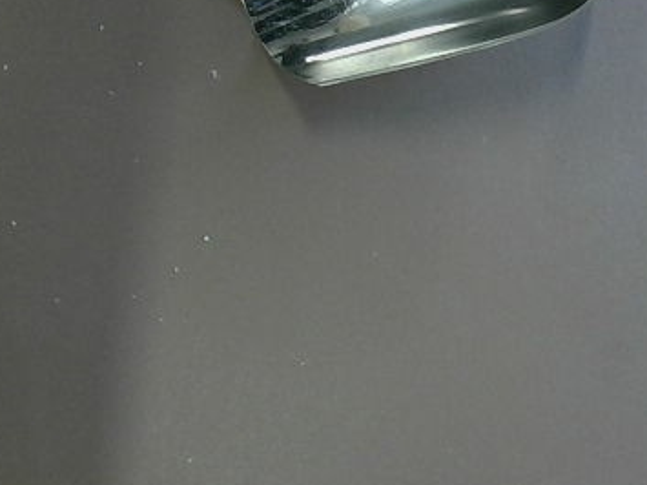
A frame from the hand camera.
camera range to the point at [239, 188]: 33 cm
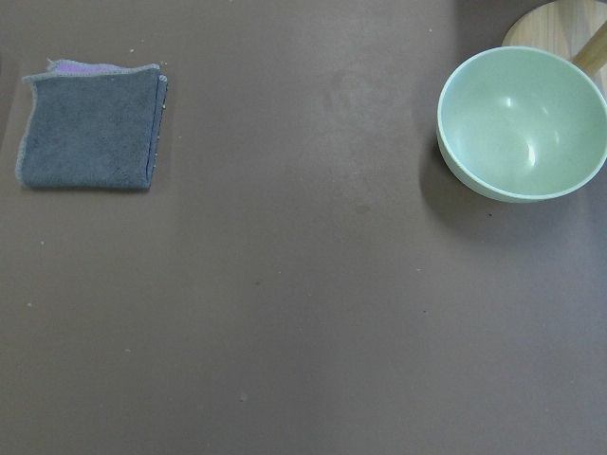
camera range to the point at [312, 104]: 42 cm
